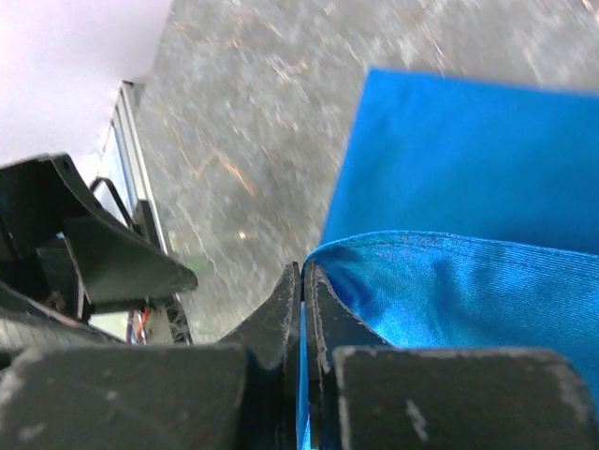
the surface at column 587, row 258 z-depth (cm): 12
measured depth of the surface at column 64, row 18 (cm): 50
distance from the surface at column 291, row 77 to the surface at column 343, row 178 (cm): 10
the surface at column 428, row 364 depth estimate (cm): 3
